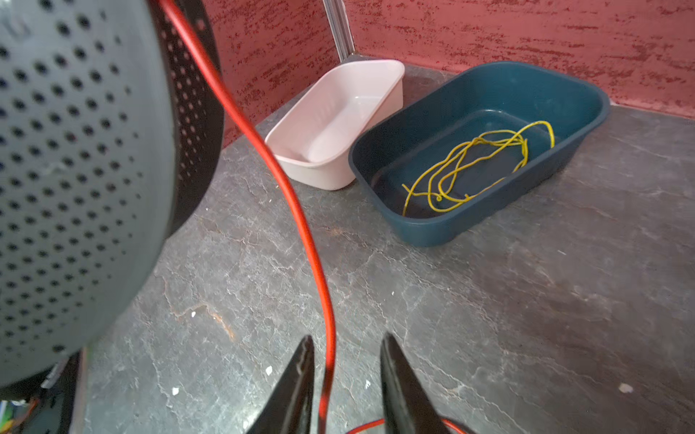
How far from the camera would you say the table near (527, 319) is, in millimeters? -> 208 mm
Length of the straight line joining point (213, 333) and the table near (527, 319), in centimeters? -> 33.1 cm
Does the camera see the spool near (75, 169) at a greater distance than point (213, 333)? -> no
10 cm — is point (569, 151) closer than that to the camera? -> no
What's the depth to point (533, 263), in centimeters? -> 23.0 cm
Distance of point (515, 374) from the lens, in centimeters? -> 19.1 cm
